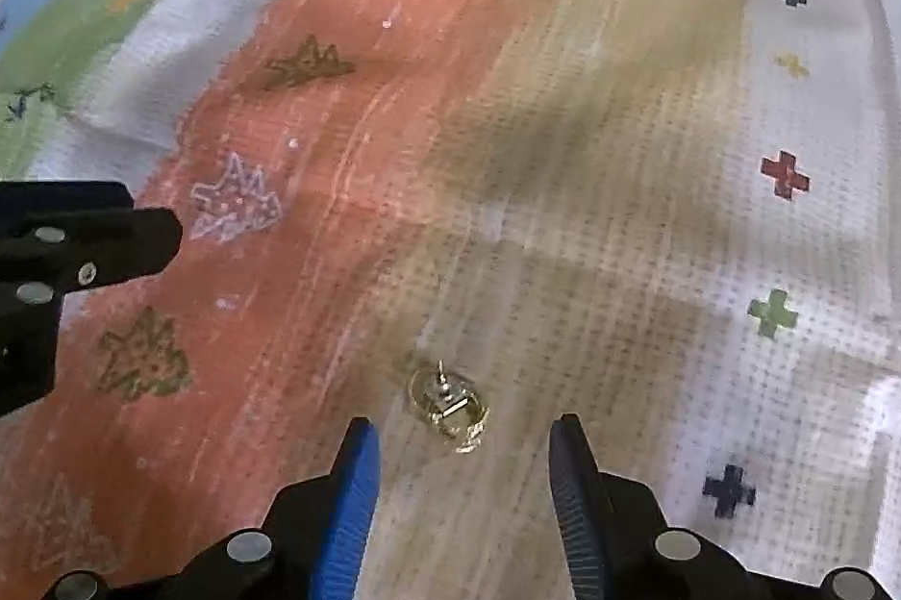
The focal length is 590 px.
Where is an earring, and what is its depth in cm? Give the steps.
Location: (448, 407)
Edge pixels: (415, 371), (482, 434)
Size in the image = √((482 − 415)² + (434 − 371)²) = 92 px
Actual size ≈ 2.8 cm
Depth = focal length × actual size ÷ size in the image = 590 × 2.8 ÷ 92 = 18.0 cm
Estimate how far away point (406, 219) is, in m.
0.197
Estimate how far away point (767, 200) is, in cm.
18.8
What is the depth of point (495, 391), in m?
0.173
